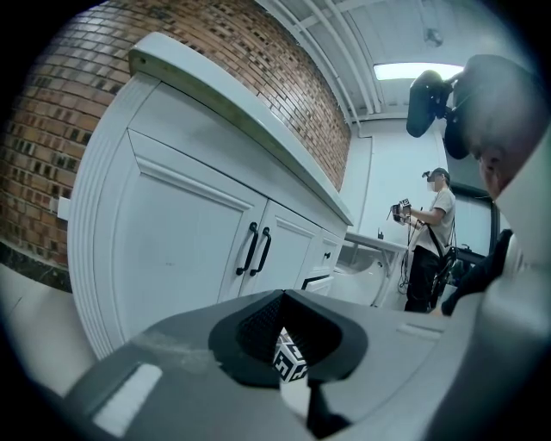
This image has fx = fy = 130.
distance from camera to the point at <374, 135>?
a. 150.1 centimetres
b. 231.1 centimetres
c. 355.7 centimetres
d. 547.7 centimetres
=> a
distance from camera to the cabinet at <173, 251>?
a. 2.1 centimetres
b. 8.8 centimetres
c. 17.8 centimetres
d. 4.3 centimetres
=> c
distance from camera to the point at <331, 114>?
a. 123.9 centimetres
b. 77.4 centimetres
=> a
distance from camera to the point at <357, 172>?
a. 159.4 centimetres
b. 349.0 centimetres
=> a
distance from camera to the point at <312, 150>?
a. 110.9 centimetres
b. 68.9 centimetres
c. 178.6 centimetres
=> a
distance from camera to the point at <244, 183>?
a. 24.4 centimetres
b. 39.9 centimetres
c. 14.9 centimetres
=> a
